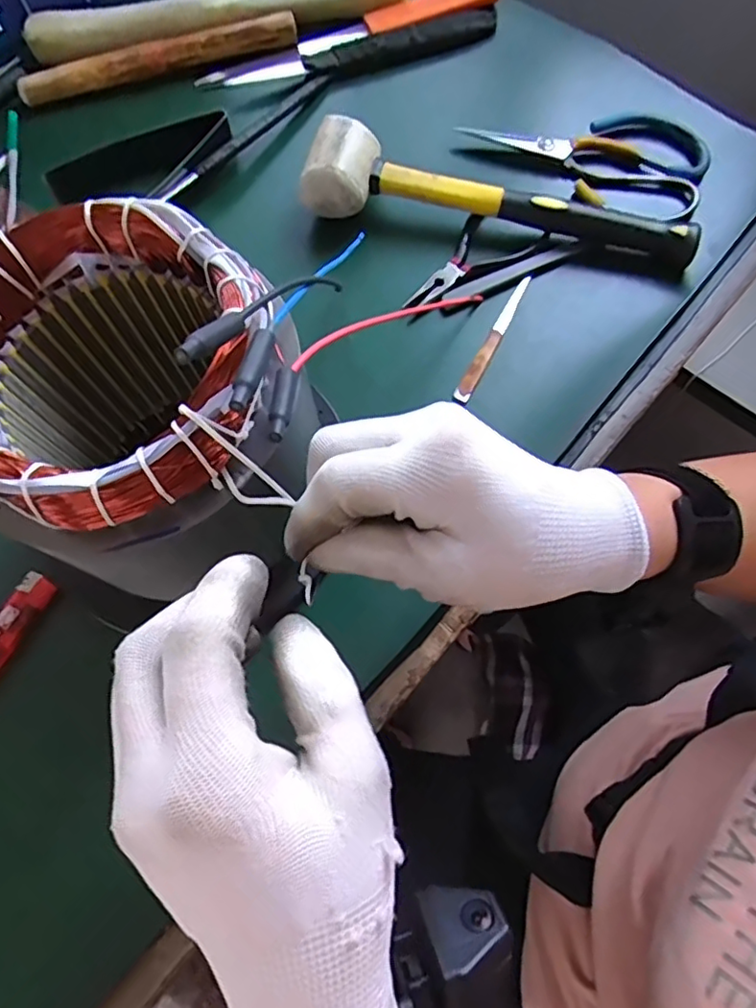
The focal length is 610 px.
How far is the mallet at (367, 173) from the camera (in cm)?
43.8
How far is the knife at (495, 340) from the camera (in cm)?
42.4
